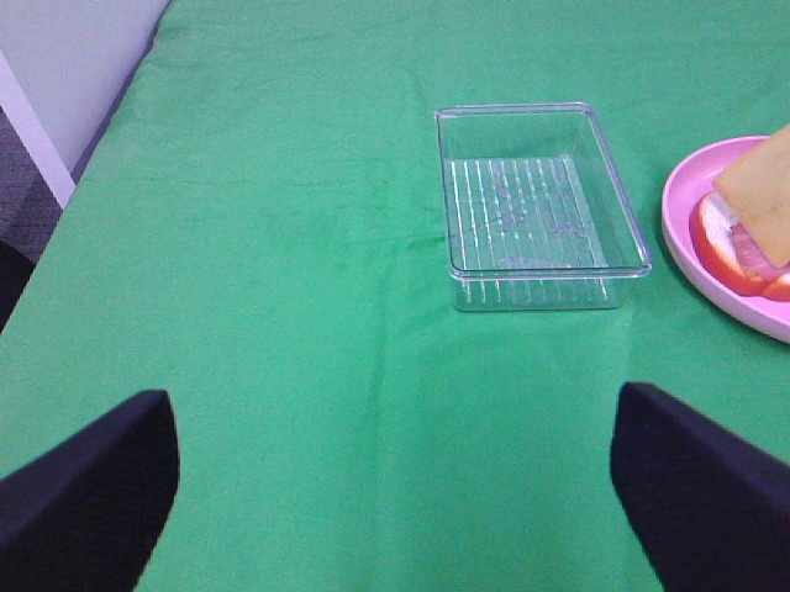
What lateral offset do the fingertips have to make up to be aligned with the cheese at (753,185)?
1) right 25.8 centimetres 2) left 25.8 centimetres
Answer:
1)
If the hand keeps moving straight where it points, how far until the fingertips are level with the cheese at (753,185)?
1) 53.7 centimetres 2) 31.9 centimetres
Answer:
2)
